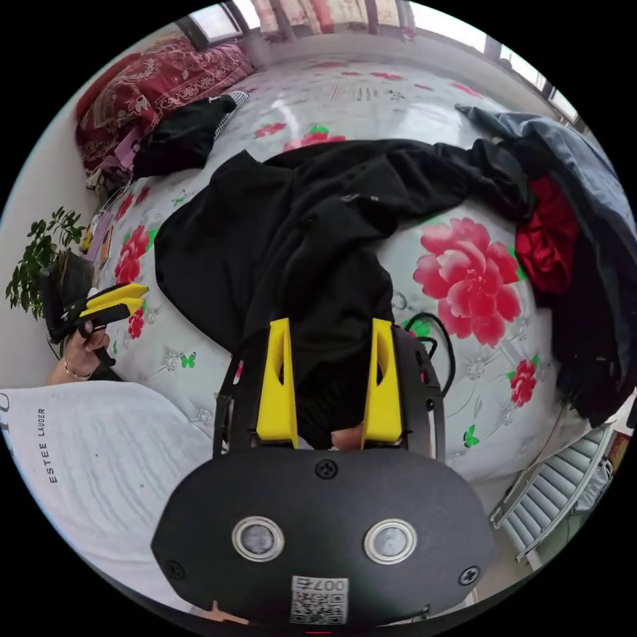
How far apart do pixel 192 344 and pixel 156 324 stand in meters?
0.110

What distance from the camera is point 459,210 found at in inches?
7.72

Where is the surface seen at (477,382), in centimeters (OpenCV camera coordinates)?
(19.7, 7.1, 17.0)

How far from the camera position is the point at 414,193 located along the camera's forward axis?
0.203m

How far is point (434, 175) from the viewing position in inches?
7.78

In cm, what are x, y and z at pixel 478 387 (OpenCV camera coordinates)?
(19.8, 7.8, 16.9)

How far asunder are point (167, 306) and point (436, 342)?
40.5 centimetres

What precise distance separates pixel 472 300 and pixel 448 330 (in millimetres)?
54

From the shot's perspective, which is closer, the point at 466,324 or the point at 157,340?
the point at 466,324

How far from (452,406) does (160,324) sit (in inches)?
17.89

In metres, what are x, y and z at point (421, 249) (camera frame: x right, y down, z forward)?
(0.132, -0.093, 0.200)

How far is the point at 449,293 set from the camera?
189 millimetres

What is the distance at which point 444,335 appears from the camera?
0.606ft

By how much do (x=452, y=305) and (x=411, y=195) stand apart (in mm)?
161

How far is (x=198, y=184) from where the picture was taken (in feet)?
0.943

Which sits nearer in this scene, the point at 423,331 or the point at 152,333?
the point at 423,331

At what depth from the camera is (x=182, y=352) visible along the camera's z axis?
0.242 metres

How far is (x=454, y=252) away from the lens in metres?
0.192

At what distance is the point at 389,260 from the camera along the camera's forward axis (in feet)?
0.672

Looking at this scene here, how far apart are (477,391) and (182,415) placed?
40.1 cm

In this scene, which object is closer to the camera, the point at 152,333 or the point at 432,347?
the point at 432,347
